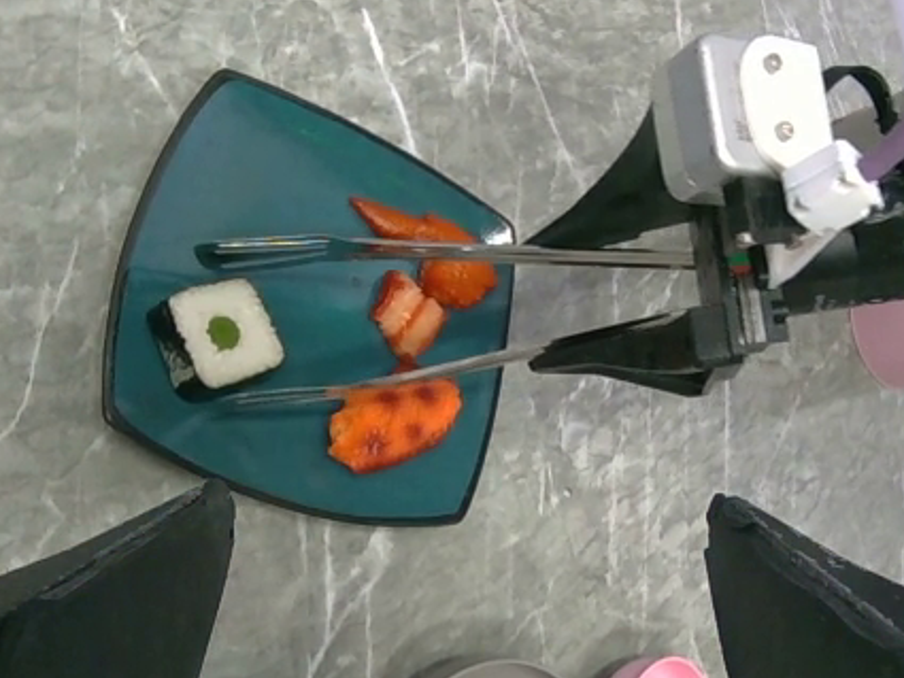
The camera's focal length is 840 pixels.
So how far away from us is the food at [215, 336] in this picture, in mm?
Answer:
332 mm
How much does the wrist need to advance for the fingertips to be even with the teal plate at [258, 162], in mm?
Answer:
242 mm
To get my fingers lined up with the teal plate at [258, 162], which way and how far do I move sideways, in mm?
Answer:
Left: 106 mm
Align with the food at [215, 336]: left or right?
Answer:
Left
